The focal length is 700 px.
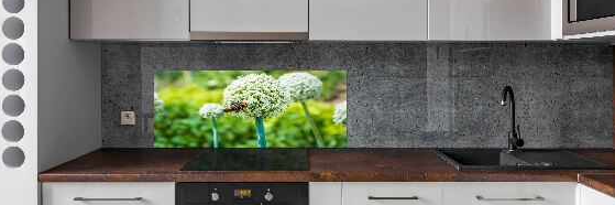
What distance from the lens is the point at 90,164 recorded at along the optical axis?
2710 millimetres

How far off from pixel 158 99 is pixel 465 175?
4.93ft

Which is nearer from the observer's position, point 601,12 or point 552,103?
point 601,12

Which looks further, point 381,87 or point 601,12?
point 381,87

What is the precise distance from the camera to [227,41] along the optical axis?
2.86 metres

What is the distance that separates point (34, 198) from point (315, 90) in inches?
51.8

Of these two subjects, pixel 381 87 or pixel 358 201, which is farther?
pixel 381 87

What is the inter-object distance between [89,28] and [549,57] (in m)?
2.04

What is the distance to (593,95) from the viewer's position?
324cm

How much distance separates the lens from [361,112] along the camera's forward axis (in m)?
3.25

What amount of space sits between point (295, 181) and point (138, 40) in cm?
92

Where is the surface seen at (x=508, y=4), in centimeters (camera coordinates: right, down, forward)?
(82, -40, 285)

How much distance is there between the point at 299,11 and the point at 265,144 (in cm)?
73

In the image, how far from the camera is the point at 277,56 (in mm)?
3241

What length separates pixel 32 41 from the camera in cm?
249

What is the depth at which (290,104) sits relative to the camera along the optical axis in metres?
3.26

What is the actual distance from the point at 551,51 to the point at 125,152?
1994 mm

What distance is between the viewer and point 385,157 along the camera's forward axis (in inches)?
116

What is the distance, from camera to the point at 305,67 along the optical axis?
3.24m

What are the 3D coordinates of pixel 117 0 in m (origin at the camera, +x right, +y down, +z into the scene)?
(-0.77, -0.41, 2.81)

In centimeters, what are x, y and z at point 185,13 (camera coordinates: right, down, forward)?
(-49, -36, 283)
